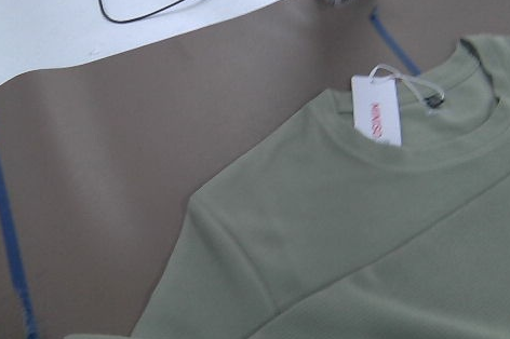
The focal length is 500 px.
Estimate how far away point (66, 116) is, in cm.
45.9
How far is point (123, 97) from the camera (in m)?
0.472
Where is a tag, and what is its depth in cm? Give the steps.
Location: (374, 94)
Edge pixels: (353, 112), (399, 109)
Size in the image = sqrt((399 - 353)^2 + (112 - 109)^2) = 46 px
True size: about 4.3 cm
Depth = focal length * true size / size in the image = 500 * 4.3 / 46 = 46.7 cm
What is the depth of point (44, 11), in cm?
69.5
